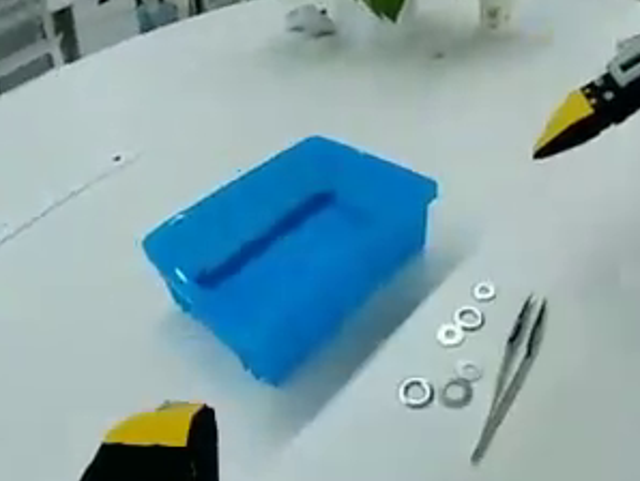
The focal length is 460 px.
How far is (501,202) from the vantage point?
35.2 centimetres

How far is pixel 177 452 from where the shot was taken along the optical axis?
9.1 centimetres

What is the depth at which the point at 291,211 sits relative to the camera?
14.11 inches

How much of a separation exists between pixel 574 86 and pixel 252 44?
1.835 feet

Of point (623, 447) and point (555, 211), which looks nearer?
point (623, 447)

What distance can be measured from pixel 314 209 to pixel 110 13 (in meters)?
2.379

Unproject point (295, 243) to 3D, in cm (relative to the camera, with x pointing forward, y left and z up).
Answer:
(33.8, 1.9, -0.2)

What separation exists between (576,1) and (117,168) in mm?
1271

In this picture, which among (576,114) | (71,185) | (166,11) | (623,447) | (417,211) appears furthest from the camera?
(166,11)

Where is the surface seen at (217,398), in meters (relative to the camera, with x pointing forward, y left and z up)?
(0.249, 0.063, -0.090)

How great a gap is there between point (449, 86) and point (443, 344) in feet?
1.315

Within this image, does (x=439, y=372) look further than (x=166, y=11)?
No

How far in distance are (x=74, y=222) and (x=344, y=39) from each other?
55.2cm

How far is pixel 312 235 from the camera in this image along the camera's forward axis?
0.343 m

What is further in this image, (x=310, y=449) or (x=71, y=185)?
(x=71, y=185)

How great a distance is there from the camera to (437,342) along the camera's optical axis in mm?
259

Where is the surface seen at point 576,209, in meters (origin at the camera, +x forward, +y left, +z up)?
(0.332, -0.212, 0.024)

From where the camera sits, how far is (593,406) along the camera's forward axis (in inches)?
7.99

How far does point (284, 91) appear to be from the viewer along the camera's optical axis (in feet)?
1.877

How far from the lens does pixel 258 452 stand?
221 millimetres

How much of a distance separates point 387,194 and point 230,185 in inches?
4.51

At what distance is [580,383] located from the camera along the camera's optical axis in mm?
217

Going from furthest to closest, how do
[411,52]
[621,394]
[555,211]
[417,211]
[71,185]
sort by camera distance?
1. [411,52]
2. [71,185]
3. [555,211]
4. [417,211]
5. [621,394]
